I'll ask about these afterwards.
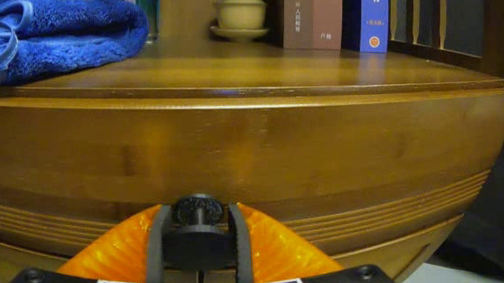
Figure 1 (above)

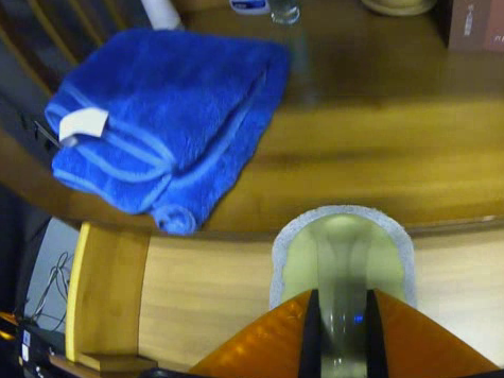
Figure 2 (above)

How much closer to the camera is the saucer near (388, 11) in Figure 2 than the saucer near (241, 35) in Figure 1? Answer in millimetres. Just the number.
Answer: 64
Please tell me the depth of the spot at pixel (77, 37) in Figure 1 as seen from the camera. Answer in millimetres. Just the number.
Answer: 171
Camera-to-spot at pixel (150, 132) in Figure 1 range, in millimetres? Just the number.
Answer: 127
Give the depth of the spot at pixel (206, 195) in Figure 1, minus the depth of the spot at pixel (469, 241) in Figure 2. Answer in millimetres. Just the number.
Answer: -140
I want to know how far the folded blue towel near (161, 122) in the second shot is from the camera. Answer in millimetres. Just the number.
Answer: 231
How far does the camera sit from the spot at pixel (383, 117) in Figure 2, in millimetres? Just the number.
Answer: 248
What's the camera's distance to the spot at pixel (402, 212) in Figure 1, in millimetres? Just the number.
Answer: 180
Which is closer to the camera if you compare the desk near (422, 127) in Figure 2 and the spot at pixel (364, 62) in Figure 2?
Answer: desk near (422, 127) in Figure 2
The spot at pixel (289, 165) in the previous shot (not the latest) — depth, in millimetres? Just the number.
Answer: 146
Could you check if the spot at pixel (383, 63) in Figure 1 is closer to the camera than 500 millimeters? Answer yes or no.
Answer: yes
